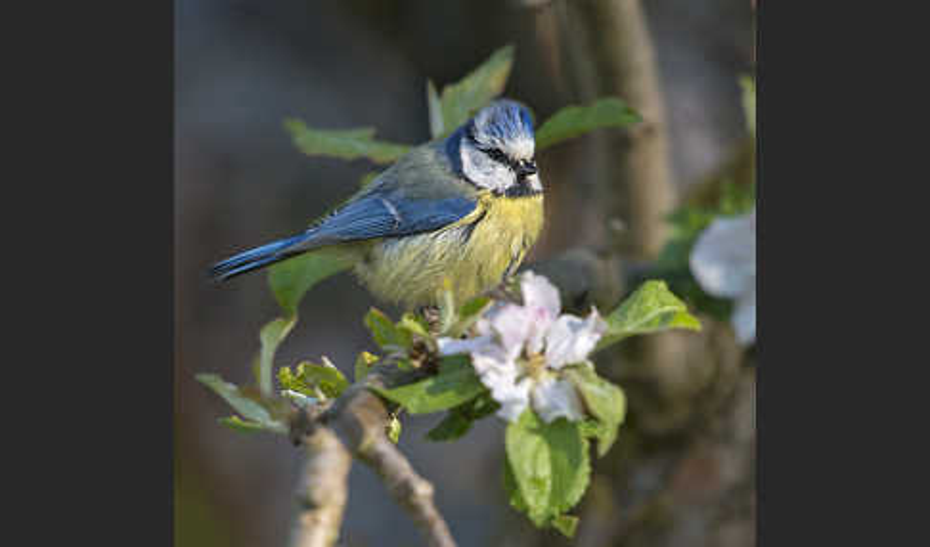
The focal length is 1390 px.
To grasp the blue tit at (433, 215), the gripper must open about 5 centimetres.
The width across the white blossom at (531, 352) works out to 4 centimetres.
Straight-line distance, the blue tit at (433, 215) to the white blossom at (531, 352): 13 centimetres.
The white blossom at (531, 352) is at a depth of 35 centimetres.
